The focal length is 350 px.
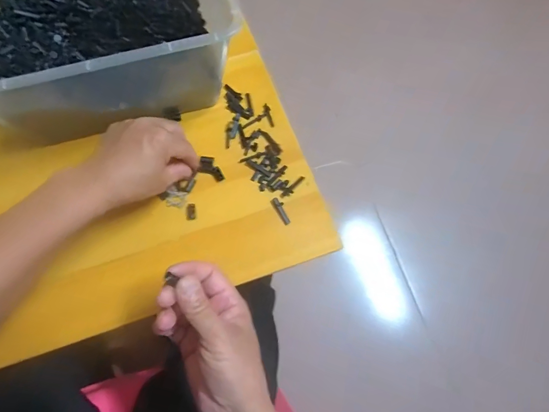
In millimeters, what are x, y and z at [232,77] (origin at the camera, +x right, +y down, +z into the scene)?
(-59, -177, 481)

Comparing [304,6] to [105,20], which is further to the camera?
[304,6]

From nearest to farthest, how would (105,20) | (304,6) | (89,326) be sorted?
(89,326) < (105,20) < (304,6)

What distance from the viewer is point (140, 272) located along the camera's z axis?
0.392 metres

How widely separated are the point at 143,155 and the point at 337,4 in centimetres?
136.2

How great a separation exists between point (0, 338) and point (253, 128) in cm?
37.4

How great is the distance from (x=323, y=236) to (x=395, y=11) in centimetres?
126.5

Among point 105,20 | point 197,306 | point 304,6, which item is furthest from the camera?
point 304,6

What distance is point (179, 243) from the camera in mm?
408

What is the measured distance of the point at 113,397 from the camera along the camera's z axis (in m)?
0.525

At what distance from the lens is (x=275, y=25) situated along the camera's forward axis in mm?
1465

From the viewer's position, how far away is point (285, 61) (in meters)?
1.500

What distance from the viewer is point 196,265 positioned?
0.308 meters

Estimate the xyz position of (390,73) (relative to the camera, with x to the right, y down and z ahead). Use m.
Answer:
(0.439, -0.506, 1.403)

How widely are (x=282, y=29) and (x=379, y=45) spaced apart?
0.393 m

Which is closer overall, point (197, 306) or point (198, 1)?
point (197, 306)

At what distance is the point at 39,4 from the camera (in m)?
0.422

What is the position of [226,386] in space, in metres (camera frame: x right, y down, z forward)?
(-0.039, 0.142, 0.274)

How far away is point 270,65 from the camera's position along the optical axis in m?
1.509

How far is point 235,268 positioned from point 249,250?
0.027m

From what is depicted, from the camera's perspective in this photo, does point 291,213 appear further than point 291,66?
No

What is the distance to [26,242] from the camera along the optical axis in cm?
28.6

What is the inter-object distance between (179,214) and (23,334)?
208mm
